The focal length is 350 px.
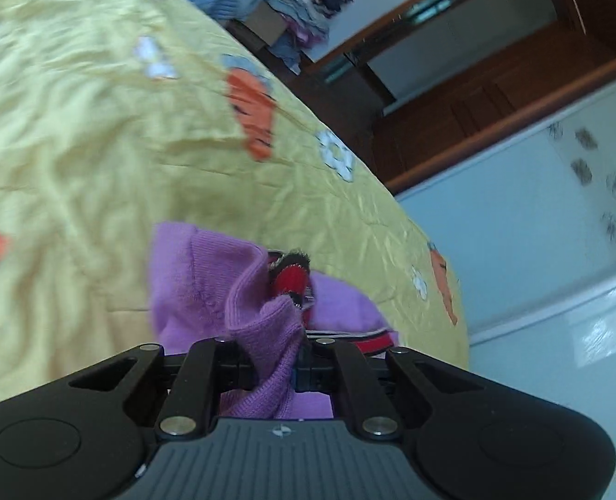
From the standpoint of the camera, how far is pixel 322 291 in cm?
38.8

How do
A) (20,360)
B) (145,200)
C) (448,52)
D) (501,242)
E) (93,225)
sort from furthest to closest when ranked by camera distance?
(448,52), (501,242), (145,200), (93,225), (20,360)

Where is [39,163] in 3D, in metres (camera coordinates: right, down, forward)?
(-0.185, -0.060, 0.180)

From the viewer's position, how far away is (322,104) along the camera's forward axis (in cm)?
219.5

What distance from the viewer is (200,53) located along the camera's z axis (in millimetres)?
379

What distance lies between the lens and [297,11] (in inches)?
58.26

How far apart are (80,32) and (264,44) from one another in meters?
1.706

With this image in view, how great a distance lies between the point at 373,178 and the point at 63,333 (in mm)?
595

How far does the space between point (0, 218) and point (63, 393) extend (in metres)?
0.177

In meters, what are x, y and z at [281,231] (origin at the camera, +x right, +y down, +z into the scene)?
(-0.029, -0.021, 0.381)

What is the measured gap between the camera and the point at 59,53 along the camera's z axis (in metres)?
0.211

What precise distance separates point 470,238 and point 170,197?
1.232 m

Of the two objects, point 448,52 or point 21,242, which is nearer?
point 21,242

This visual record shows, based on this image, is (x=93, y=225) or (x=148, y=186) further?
(x=148, y=186)

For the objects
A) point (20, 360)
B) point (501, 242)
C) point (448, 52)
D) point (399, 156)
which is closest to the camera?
point (20, 360)

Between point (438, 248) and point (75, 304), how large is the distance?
4.407 feet

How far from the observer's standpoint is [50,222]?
0.182 m

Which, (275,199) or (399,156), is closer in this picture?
(275,199)

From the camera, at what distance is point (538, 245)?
1020mm

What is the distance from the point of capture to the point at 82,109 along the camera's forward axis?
218 millimetres

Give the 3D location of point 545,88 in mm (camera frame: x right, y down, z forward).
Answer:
(1523, -997, 1611)

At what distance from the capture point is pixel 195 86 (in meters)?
0.350

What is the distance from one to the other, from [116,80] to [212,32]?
23.5 cm
